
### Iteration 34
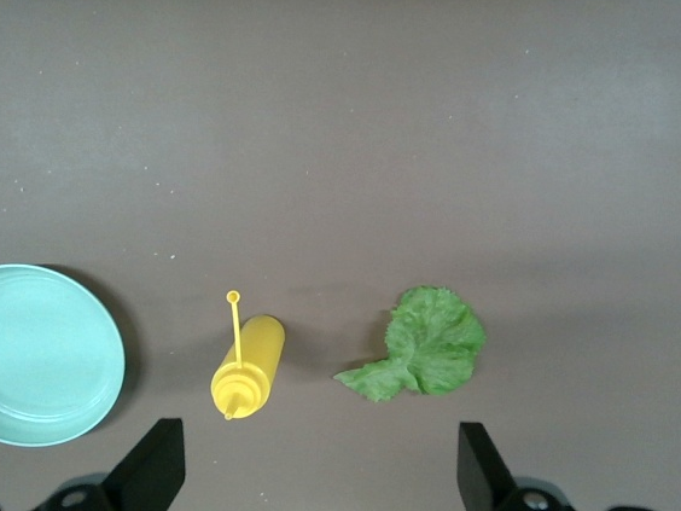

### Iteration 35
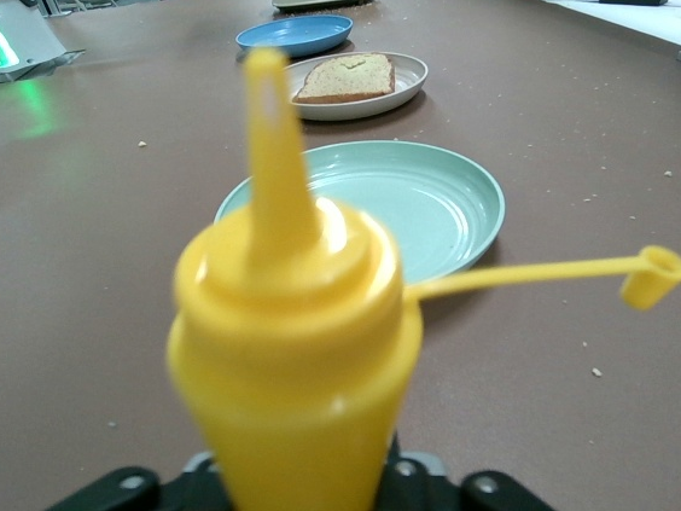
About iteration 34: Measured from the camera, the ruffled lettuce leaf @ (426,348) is 20.2 inches away.
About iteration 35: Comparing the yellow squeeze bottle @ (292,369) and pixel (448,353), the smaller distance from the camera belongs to the yellow squeeze bottle @ (292,369).
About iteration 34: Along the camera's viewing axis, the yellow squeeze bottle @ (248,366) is 15.0 inches out.
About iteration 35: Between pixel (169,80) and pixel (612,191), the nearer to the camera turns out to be pixel (612,191).
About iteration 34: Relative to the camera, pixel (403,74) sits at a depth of 18.9 inches.
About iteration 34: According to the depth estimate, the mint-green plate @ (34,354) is 20.1 inches from the camera.
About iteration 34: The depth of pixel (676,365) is 21.0 inches.
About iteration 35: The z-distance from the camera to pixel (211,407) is 2.5 inches.
